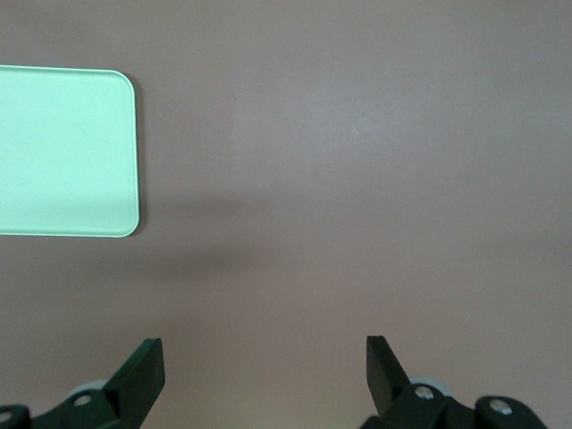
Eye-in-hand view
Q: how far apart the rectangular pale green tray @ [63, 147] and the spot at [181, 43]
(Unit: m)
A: 0.254 meters.
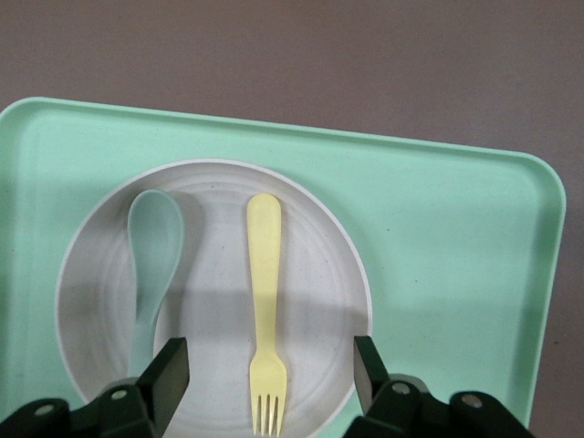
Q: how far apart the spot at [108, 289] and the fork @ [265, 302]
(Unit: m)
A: 0.106 meters.
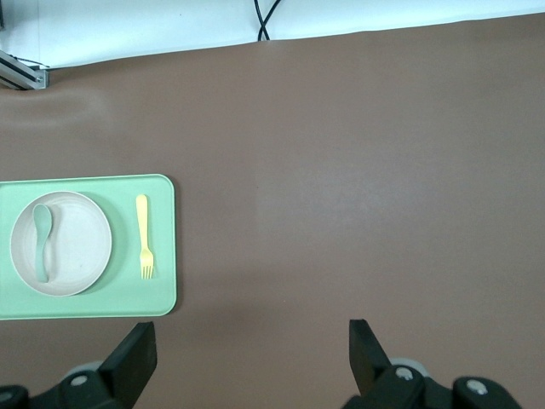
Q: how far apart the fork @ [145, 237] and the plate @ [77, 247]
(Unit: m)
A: 0.137 meters.
